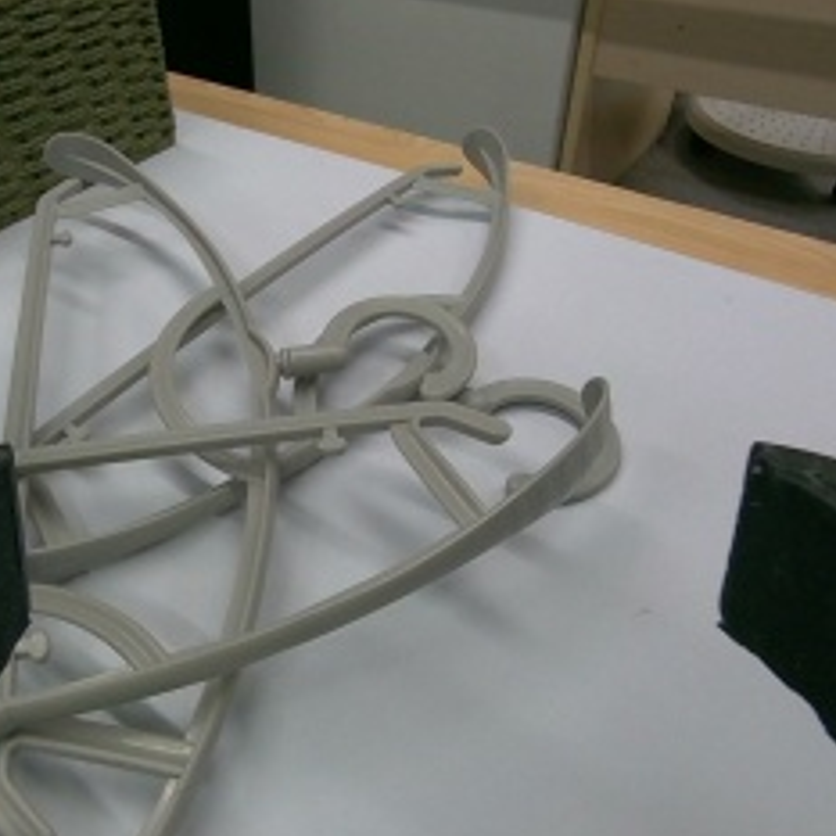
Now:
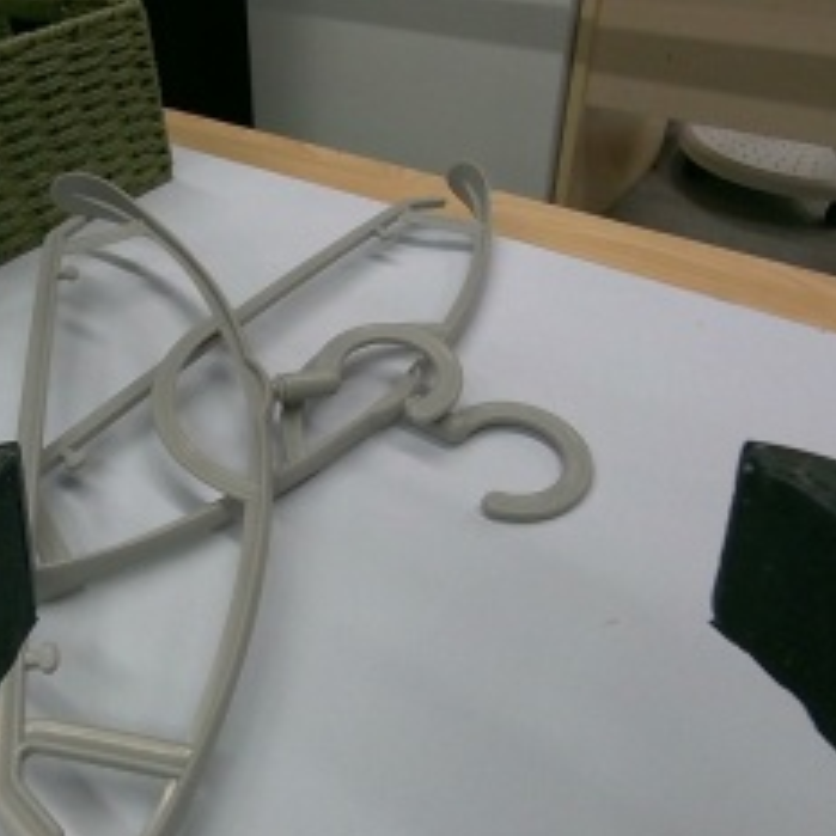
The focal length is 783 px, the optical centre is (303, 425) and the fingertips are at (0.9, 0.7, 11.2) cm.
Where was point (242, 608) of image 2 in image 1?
[245, 597]
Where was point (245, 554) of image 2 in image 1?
[249, 540]
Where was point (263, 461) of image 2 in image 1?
[268, 441]
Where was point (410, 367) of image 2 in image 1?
[427, 342]
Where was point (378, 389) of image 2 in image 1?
[392, 364]
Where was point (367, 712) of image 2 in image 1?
[381, 708]
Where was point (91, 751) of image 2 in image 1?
[87, 748]
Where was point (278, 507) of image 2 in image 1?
[285, 490]
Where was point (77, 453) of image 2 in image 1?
[79, 429]
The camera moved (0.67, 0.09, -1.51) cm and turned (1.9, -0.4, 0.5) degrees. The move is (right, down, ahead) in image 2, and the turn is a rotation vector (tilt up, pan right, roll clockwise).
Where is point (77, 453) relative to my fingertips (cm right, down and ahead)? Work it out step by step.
Match in image 1: (79, 429)
Lens distortion: small
Without the rotation = (79, 429) rotated by (-1.9, 0.4, -0.5) degrees = (85, 457)
Parallax in x = 85 - 77 = 8 px, too small to triangulate
Depth: about 32.5 cm
Right of the camera = (x - centre x) * depth / focal length = (77 - 303) * 32.5 / 783 = -9.4 cm
Down from the camera = (y - centre y) * depth / focal length = (453 - 425) * 32.5 / 783 = 1.2 cm
Offset = (right, down, depth) - fingertips = (-9.4, 1.2, 32.5) - (0.9, 0.7, 11.2) = (-10.3, 0.5, 21.3) cm
Between the fingers? no
